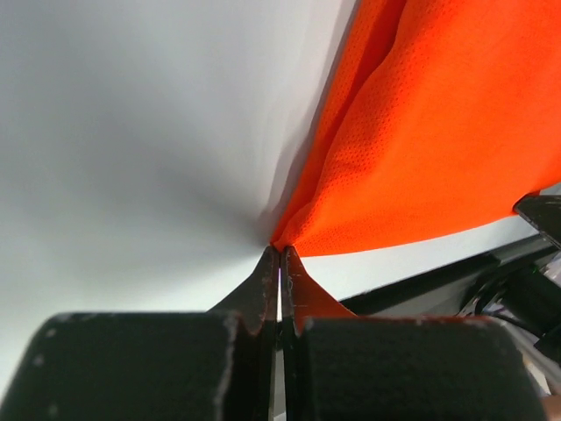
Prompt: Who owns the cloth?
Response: Can't tell from the photo

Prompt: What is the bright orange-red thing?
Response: A piece of fabric

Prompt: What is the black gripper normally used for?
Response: It is used for grasping and holding objects.

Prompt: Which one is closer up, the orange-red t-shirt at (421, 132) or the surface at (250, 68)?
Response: The surface at (250, 68)

